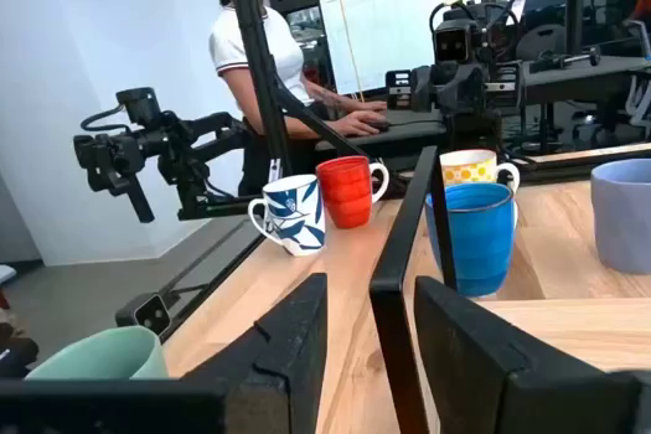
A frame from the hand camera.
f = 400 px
Along the line the hand is pointing, how far ahead of the fingertips does the green mug at (119, 354) lie? Round it.
I'd say 15 cm.
Along the line the hand is pointing, how far ahead of the fingertips does the dark blue mug at (482, 247) lie? Round it.
I'd say 26 cm.
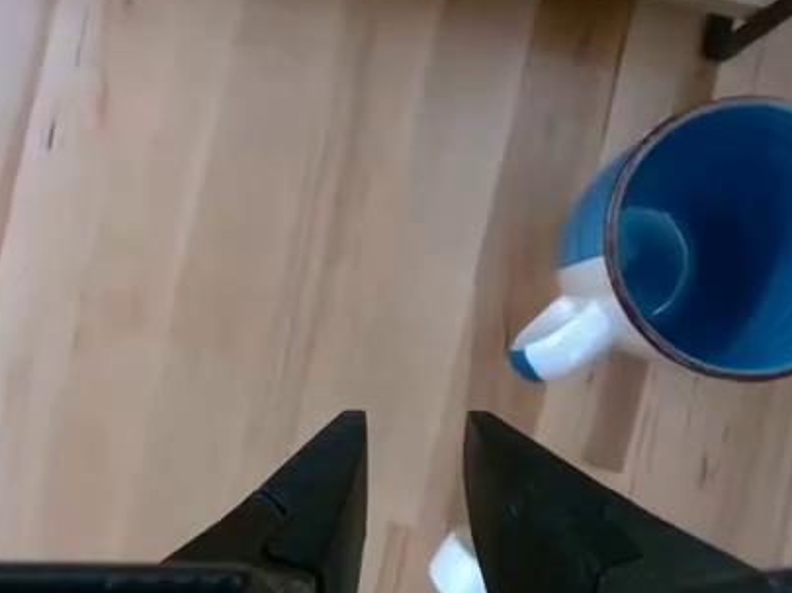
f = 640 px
Along the line the hand is pointing, how far ahead of the fingertips does the handle at (568, 335) lie? Round it.
I'd say 11 cm.
Along the line the hand is pointing, how far ahead of the fingertips does the mug at (728, 253) lie? Round it.
I'd say 16 cm.
